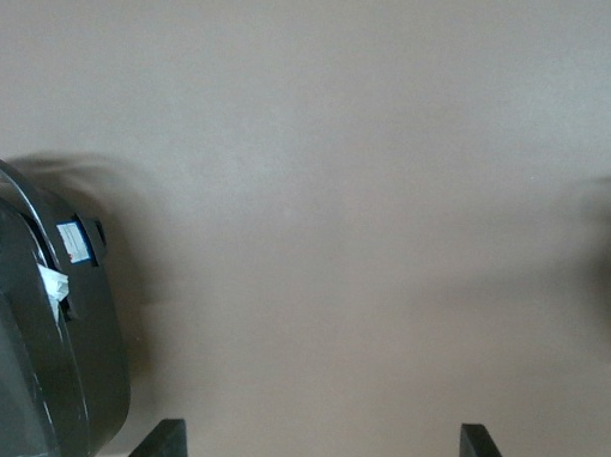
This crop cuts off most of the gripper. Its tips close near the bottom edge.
Project the fingertip-to-rice cooker seen at x=26, y=341 vector onto the approach axis: how long is it, in cm? Just the number.
27.2
what sideways move puts the gripper in line with the rice cooker seen at x=26, y=341, in cm?
30.2 to the left
